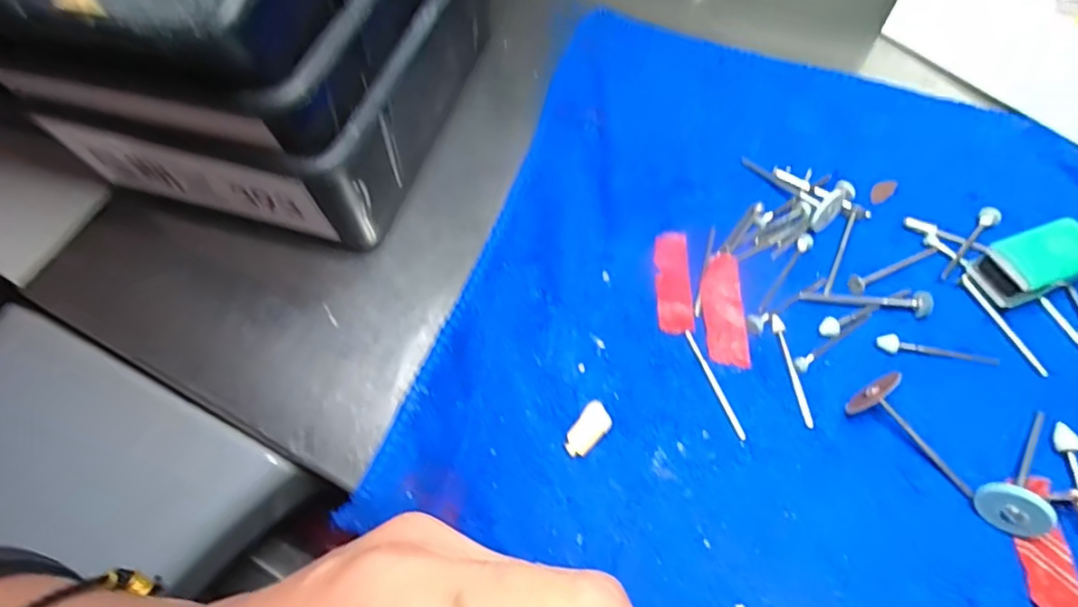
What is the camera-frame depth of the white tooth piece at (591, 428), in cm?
20.6
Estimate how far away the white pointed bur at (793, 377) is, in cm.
21.4
